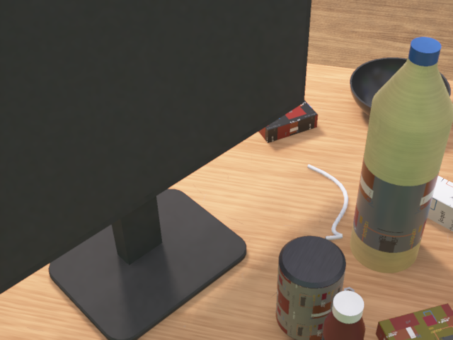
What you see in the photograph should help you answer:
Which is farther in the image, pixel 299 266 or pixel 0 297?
pixel 0 297

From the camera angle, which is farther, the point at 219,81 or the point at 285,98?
the point at 285,98

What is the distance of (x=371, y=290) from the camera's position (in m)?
0.847

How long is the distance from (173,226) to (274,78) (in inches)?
9.42

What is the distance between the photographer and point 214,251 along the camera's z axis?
0.885 meters

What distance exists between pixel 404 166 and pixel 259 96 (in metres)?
0.217

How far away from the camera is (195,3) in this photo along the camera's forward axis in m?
0.704

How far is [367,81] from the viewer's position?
1133mm

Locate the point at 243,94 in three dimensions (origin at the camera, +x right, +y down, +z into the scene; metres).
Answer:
(0.021, -0.093, 0.841)

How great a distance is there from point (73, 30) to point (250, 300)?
0.402m

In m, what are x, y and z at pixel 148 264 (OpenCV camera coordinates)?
(-0.100, 0.121, 0.871)

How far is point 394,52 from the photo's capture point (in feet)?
7.947

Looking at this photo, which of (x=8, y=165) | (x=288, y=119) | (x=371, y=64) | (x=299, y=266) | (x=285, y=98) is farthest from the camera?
(x=371, y=64)

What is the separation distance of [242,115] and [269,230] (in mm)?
168

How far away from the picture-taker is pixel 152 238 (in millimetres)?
877

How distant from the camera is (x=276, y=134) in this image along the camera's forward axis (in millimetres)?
1049

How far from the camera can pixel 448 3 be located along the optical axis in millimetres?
2665
